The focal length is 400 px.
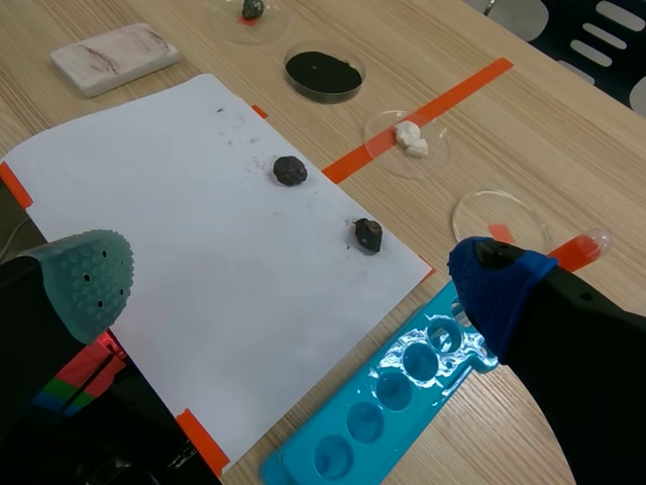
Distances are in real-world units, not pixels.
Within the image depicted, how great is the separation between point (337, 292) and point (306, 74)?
25.6 cm

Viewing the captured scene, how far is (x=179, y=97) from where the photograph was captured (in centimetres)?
38.8

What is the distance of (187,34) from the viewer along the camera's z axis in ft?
1.441

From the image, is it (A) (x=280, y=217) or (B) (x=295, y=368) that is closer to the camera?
(B) (x=295, y=368)

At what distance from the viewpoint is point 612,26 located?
3.120 feet

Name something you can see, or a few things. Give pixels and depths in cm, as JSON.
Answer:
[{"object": "blue tube rack", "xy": [404, 395], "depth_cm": 25.3}]

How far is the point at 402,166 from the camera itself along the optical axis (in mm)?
391

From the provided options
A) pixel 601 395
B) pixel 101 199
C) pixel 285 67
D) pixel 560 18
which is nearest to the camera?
pixel 601 395

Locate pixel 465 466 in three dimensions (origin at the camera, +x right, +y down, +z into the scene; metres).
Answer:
(0.092, 0.152, 0.263)

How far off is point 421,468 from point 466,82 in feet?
1.375

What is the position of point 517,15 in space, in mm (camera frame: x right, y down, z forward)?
(514, -615, 1067)

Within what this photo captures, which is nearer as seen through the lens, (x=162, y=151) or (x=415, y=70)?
(x=162, y=151)

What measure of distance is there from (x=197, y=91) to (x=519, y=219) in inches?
13.50

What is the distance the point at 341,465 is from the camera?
0.223m

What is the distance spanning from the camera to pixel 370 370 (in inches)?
10.20

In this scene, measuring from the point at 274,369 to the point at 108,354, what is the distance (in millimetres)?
110

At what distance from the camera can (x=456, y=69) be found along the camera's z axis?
486 millimetres

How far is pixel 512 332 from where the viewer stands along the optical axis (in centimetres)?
9.2
